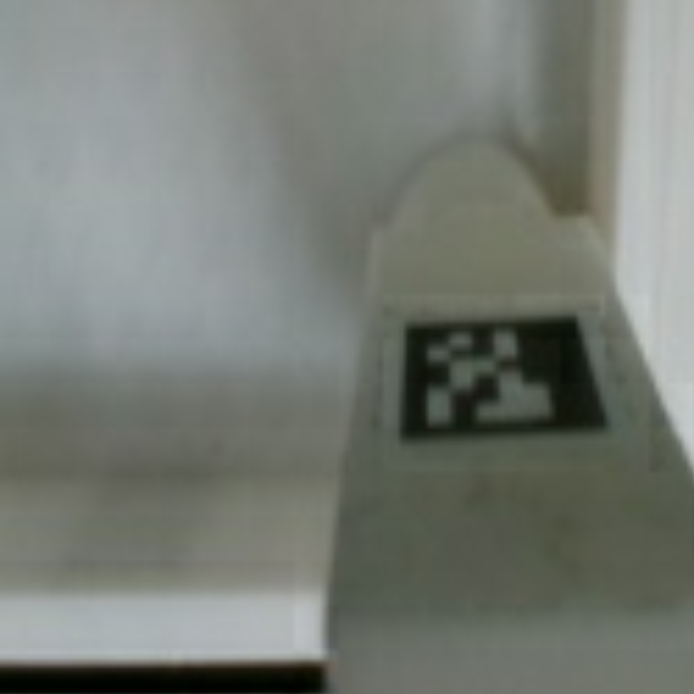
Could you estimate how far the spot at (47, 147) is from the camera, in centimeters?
15.7 cm

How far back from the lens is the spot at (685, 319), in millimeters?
125 mm

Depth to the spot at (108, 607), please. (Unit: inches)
5.7 in

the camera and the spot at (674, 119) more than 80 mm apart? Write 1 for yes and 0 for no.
1

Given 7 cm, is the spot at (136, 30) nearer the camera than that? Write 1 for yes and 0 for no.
0

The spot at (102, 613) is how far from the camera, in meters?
0.144 m

